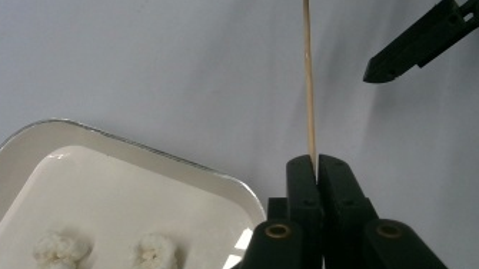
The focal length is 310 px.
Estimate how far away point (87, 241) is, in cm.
15.6
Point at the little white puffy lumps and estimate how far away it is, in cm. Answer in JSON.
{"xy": [60, 252], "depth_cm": 14.4}
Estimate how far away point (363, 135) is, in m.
0.162
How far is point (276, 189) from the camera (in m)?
0.158
